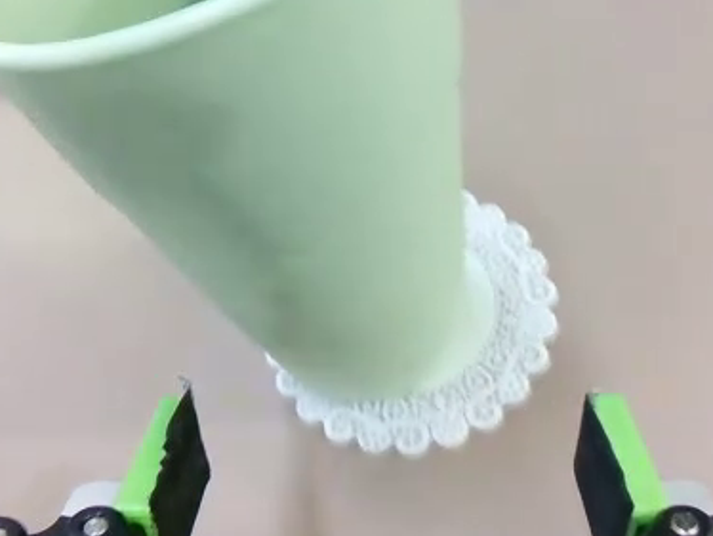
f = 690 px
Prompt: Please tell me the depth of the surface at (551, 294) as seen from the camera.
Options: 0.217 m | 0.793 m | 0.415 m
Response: 0.217 m

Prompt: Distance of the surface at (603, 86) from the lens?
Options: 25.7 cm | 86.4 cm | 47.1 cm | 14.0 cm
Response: 25.7 cm

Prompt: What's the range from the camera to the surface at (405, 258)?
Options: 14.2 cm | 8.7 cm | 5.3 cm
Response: 14.2 cm

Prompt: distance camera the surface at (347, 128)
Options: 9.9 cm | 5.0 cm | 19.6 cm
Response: 9.9 cm

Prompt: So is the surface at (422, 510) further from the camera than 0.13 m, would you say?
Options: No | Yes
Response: Yes

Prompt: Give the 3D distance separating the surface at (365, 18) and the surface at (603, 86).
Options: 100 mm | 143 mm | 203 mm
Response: 203 mm

